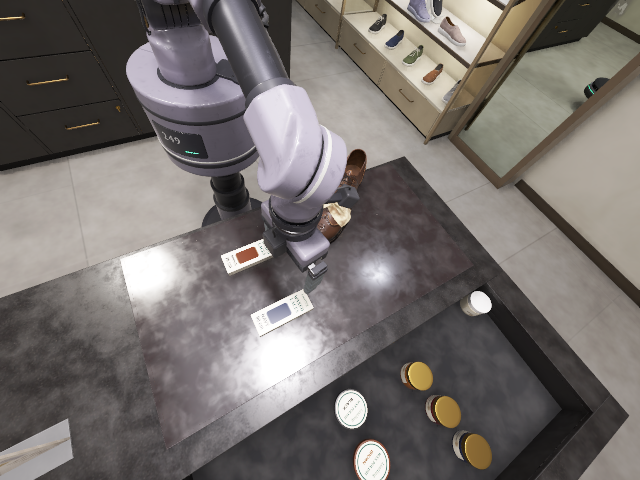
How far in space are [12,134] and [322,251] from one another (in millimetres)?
2282

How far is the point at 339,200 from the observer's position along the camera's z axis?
0.354m

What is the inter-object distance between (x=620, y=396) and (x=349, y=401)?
206.9 centimetres

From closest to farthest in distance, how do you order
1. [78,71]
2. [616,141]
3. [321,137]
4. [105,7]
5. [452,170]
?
[321,137] → [105,7] → [78,71] → [616,141] → [452,170]

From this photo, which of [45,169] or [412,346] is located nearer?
[412,346]

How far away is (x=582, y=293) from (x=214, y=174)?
251.7 centimetres

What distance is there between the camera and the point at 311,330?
0.578m

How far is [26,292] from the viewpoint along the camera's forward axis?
546mm

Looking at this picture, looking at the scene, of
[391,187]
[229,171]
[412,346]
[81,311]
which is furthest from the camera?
[229,171]

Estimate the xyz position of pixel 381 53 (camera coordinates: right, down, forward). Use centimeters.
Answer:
(58.1, -176.2, 244.3)

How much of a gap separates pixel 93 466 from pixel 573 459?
0.912m

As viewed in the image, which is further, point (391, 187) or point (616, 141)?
point (616, 141)

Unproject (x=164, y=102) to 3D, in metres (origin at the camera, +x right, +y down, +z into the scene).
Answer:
(-0.380, -0.336, 0.632)

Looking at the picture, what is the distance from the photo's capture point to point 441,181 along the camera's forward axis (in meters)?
2.197

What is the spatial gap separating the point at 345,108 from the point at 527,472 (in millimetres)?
2629

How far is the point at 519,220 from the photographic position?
2.104m

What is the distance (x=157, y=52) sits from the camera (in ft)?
1.985

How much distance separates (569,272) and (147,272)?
2.623 m

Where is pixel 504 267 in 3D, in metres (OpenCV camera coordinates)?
(1.335, 0.199, 1.872)

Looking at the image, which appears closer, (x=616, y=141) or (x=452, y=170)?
(x=616, y=141)

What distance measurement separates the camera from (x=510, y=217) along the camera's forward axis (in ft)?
6.912

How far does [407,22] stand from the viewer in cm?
257.3

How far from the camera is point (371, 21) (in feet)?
8.907
